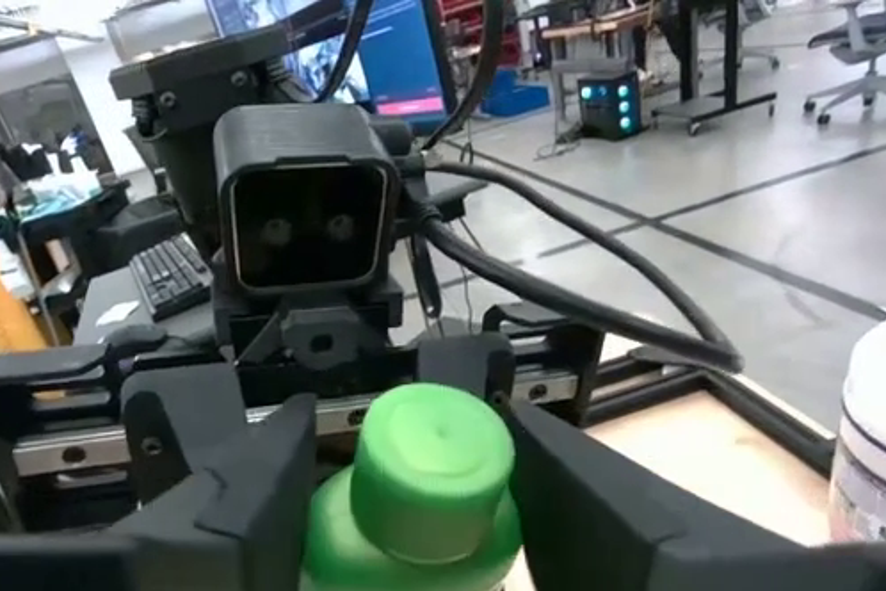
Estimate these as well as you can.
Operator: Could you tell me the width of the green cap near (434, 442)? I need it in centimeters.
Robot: 2.1 centimeters or so.
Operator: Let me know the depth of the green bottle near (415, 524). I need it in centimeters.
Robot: I'd say 8.0 centimeters.
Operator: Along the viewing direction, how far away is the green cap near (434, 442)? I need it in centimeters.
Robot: 8.3 centimeters or so.
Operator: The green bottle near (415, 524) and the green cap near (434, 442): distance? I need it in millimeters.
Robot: Around 12 millimeters.
